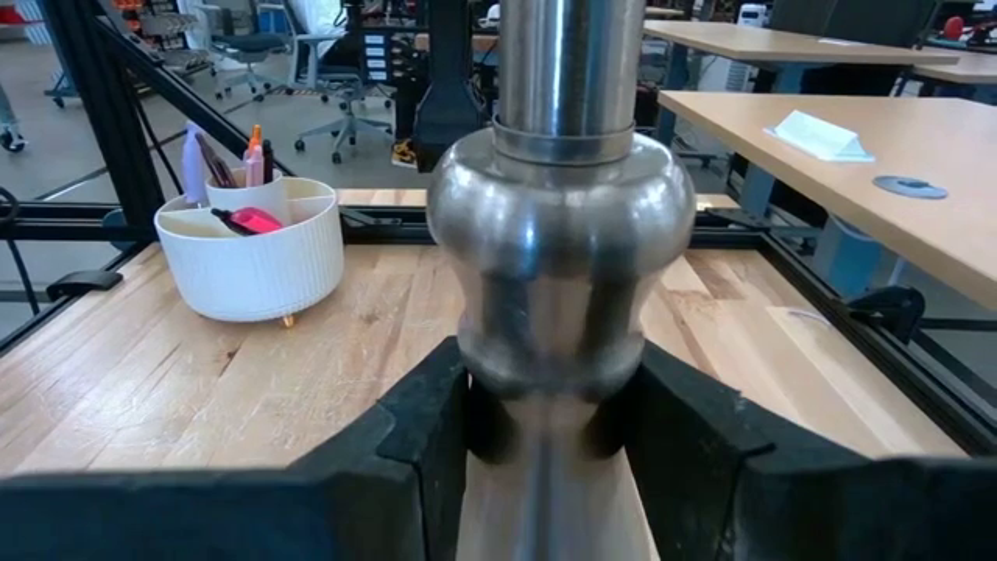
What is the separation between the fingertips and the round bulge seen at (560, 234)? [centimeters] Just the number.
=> 5.0
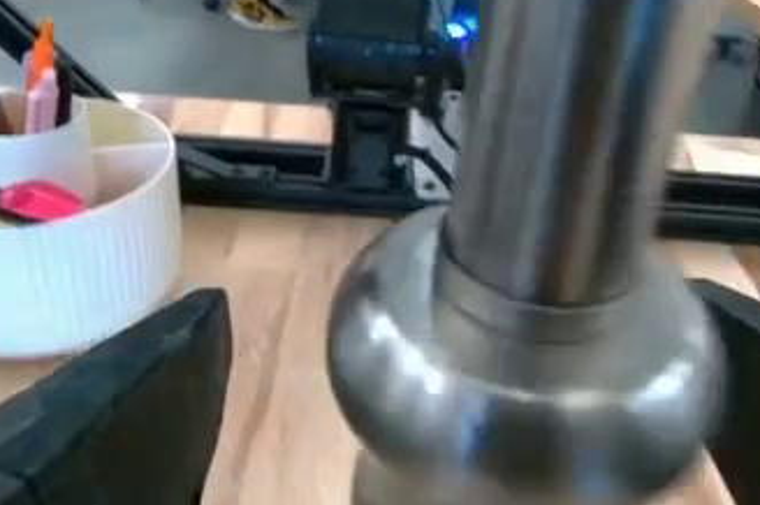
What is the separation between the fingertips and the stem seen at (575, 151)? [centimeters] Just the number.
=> 4.4
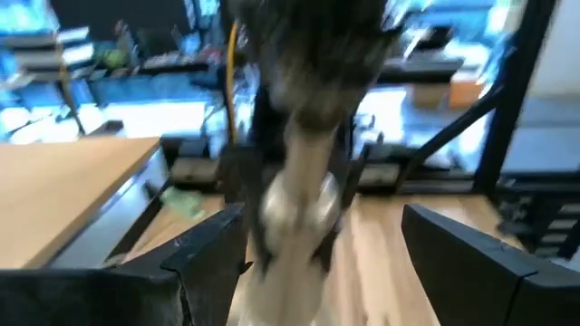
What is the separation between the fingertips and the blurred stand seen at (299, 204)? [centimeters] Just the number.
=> 5.8
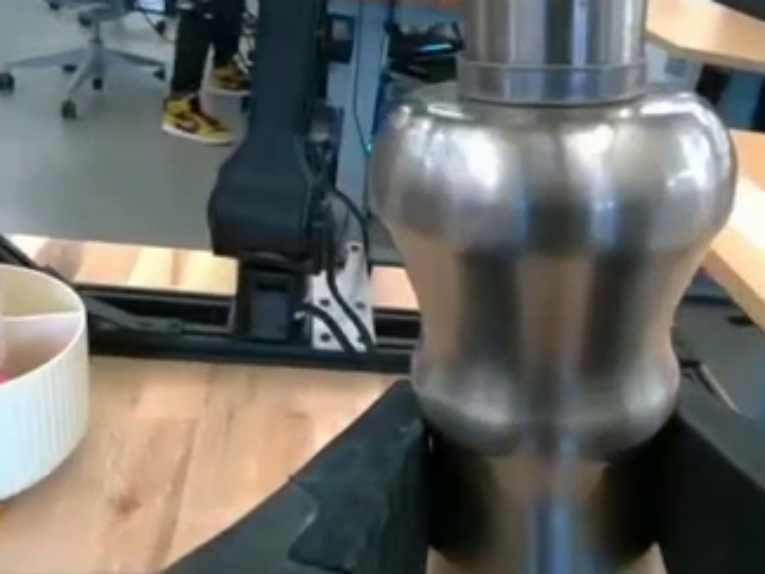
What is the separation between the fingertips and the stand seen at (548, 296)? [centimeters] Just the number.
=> 3.8
